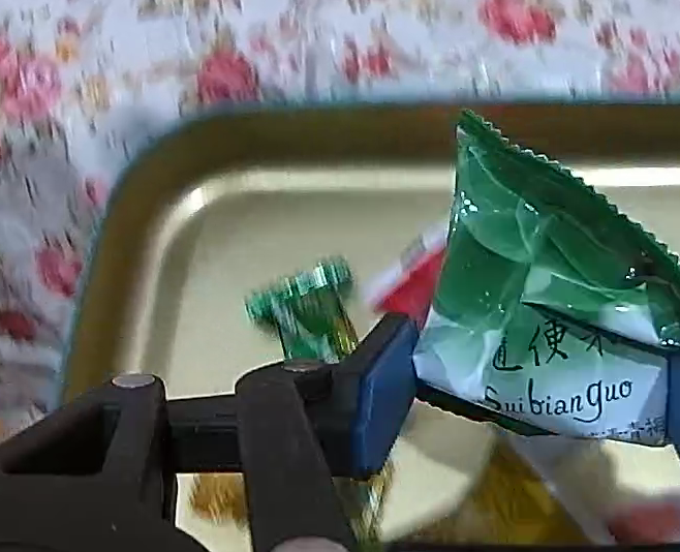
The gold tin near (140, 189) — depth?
Roughly 240 mm
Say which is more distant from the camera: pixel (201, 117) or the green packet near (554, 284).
Pixel (201, 117)
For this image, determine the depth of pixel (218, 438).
Roughly 101 mm
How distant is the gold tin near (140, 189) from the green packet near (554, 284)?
Roughly 150 mm
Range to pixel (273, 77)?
Roughly 246 mm
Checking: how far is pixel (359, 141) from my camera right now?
Roughly 241 mm
